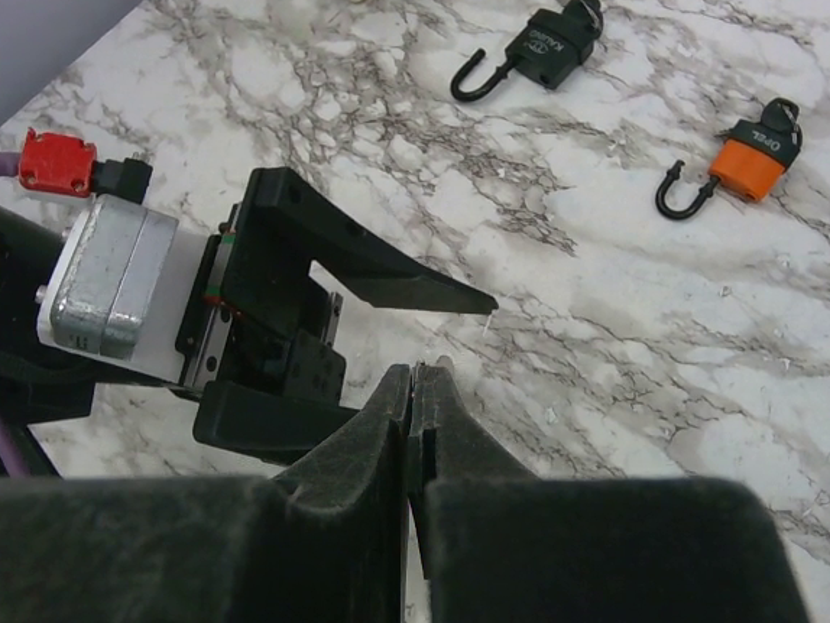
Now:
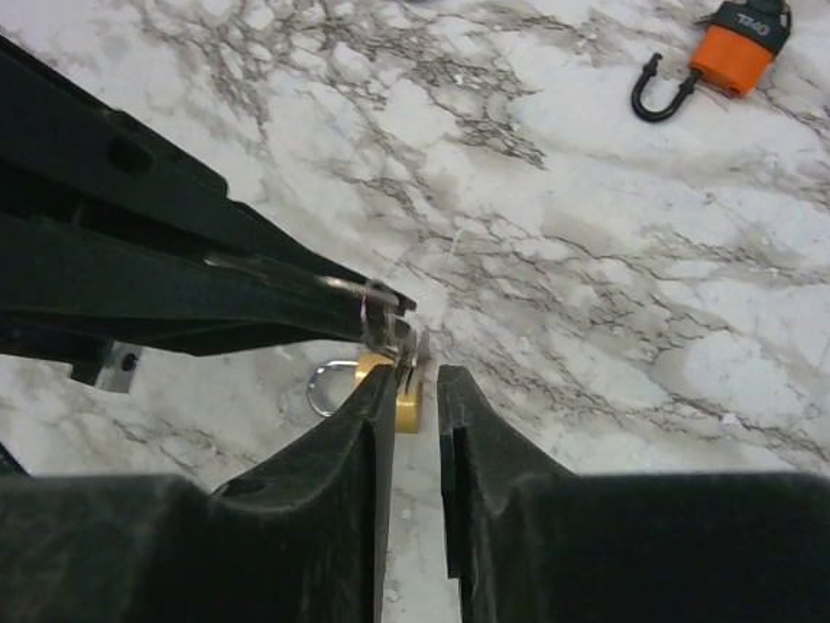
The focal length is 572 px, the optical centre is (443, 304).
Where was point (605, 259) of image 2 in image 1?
[627, 341]
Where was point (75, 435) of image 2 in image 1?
[128, 472]
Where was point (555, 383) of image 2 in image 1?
[577, 454]
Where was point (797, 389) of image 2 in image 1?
[808, 475]
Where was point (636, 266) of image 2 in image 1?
[657, 349]
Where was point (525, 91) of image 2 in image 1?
[560, 186]
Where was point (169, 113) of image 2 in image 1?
[241, 187]
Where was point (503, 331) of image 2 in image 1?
[531, 402]
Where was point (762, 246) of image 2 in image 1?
[775, 337]
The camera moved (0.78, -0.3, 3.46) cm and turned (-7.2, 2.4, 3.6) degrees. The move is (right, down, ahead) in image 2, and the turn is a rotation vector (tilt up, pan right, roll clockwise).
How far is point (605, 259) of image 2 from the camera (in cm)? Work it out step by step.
Same point in image 1: (627, 341)
Lens distortion: small
Without the rotation = (627, 341) rotated by (7.2, -2.4, -3.6) degrees = (601, 258)
Parallax in x = 601 - 605 = -4 px, too small to triangulate
Estimated depth ≈ 35.2 cm
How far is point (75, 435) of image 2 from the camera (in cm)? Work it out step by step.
Same point in image 1: (128, 472)
Lens distortion: small
Without the rotation = (128, 472) rotated by (7.2, -2.4, -3.6) degrees = (115, 419)
Parallax in x = 115 - 75 = 40 px
Pixels from centre = 115 - 443 = -328 px
Depth = (focal length × move right - pixels from centre × move ahead) / parallax = (572 × 0.78 - (-328) × 3.46) / 40 = (446.16 - (-1134.88)) / 40 = 1581.04 / 40 = 39.5 cm
